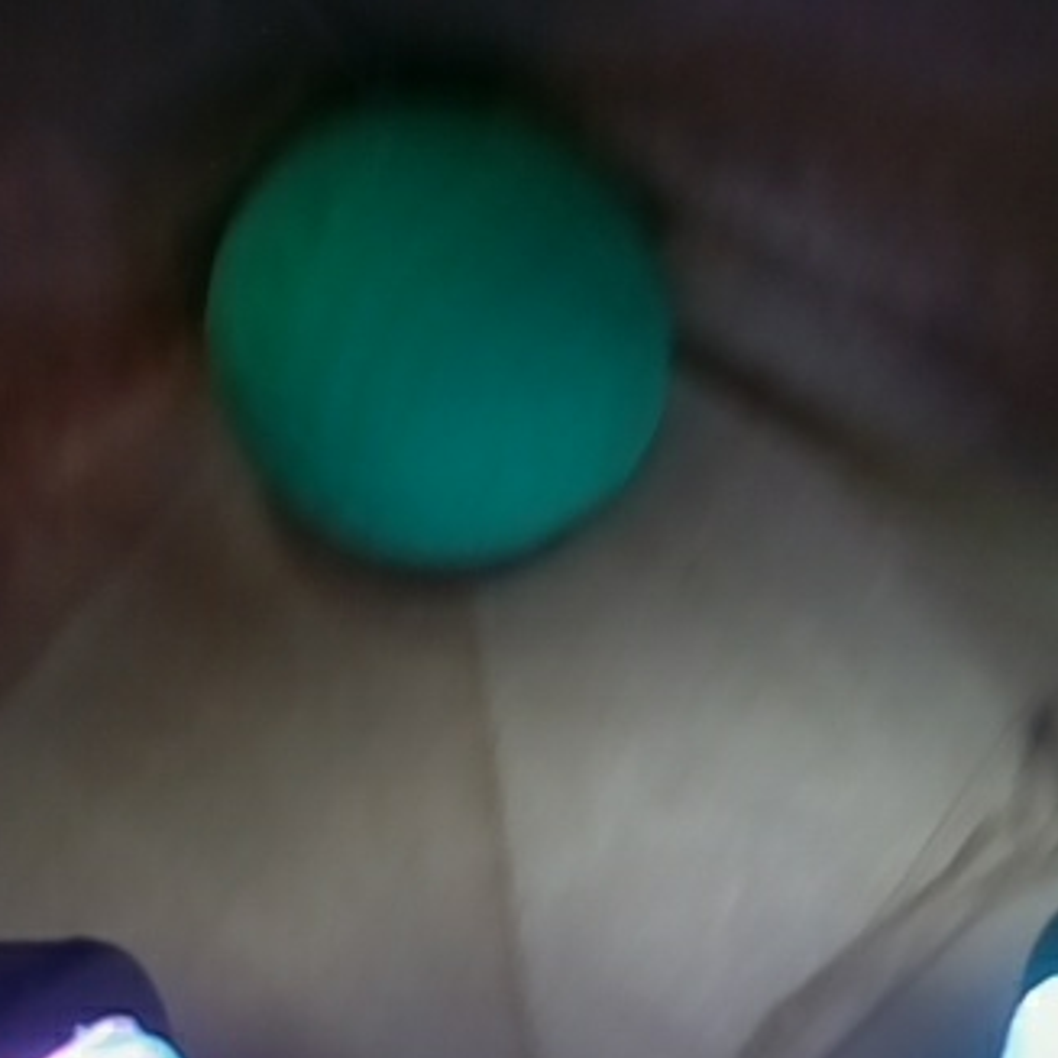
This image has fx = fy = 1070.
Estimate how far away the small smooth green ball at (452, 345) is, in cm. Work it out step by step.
Physical size ≈ 4.1 cm
Endpoints: (270, 163), (606, 499)
Size in pixels = sqrt((606 - 270)^2 + (499 - 163)^2) = 475 px
Distance = focal length * physical size / size in pixels = 1070 * 4.1 / 475 = 9.2 cm
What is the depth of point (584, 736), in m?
0.106
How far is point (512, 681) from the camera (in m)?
0.109
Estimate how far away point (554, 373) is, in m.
0.090
